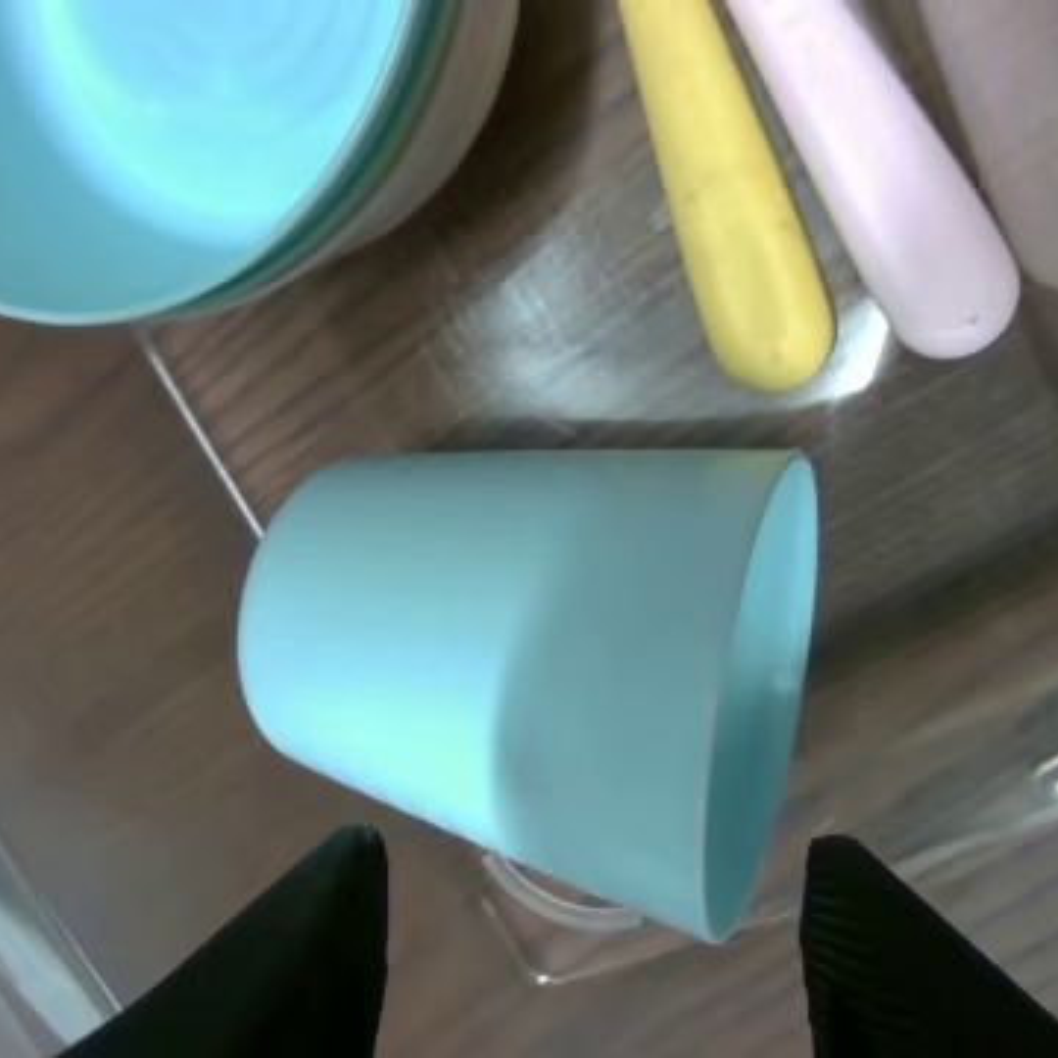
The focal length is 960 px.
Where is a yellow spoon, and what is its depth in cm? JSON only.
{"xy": [747, 248], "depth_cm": 16.4}
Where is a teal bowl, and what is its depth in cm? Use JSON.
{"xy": [80, 151], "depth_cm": 18.0}
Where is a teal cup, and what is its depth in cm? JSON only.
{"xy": [530, 612], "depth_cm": 13.2}
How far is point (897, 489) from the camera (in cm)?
17.7
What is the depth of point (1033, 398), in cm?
16.7
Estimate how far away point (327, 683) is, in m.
0.15
